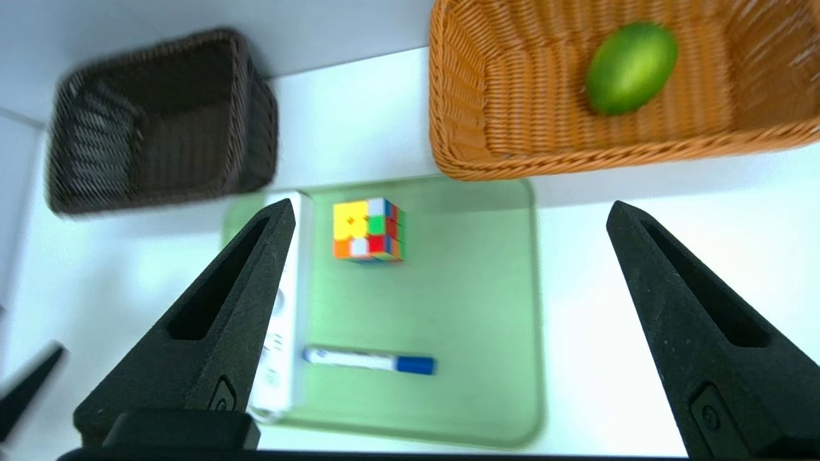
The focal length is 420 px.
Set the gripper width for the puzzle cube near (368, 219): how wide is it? 7.2 cm
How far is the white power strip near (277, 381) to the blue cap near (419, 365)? 15.5 cm
